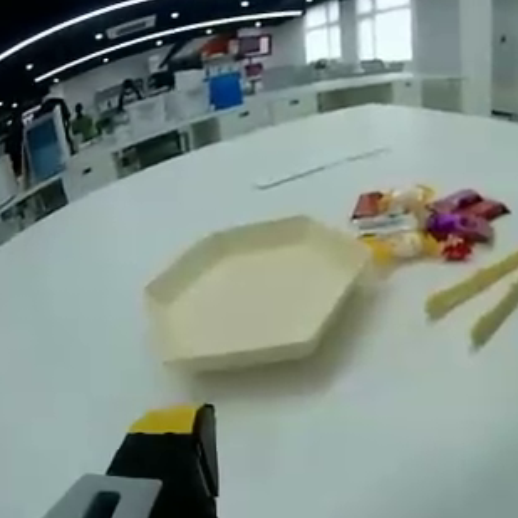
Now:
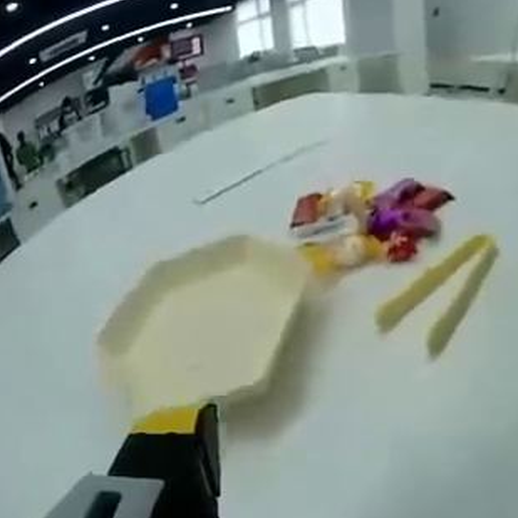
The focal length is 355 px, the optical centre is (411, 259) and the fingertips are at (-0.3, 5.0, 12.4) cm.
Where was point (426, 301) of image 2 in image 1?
[474, 299]
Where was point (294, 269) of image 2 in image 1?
[352, 252]
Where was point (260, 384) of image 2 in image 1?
[307, 346]
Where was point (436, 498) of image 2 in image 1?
[463, 481]
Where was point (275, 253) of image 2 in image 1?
[335, 238]
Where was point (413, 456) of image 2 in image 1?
[446, 437]
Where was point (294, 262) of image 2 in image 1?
[353, 247]
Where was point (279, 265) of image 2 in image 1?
[337, 248]
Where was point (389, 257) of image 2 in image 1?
[444, 255]
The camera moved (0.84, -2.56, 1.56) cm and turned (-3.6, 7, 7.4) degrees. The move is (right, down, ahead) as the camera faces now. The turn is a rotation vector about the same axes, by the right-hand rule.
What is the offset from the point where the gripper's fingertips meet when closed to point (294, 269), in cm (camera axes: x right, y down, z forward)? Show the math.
Match in image 1: (352, 252)
Lens distortion: small
Without the rotation = (352, 252) rotated by (3.6, -7, -7.4) degrees = (304, 240)
Parallax in y = 240 - 269 = -29 px
Pixels from centre = 240 - 259 = -19 px
Depth = (focal length · move down - pixels from centre · move ahead) / parallax = (355 · (-2.56) - (-19) · 1.56) / (-29) = (-908.8 - (-29.64)) / (-29) = -879.16 / (-29) = 30.3 cm
Right of the camera ≈ -10.4 cm
Down from the camera ≈ 0.9 cm
Offset = (right, down, depth) - fingertips = (-10.4, 0.9, 30.3) - (-0.3, 5.0, 12.4) = (-10.1, -4.1, 17.9) cm
Between the fingers? no
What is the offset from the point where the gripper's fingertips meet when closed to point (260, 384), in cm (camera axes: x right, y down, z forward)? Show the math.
Match in image 1: (307, 346)
Lens distortion: too large to triangulate
Estimated depth ≈ 20.5 cm
Right of the camera ≈ -9.8 cm
Down from the camera ≈ 8.2 cm
Offset = (right, down, depth) - fingertips = (-9.8, 8.2, 20.5) - (-0.3, 5.0, 12.4) = (-9.5, 3.2, 8.1) cm
Between the fingers? no
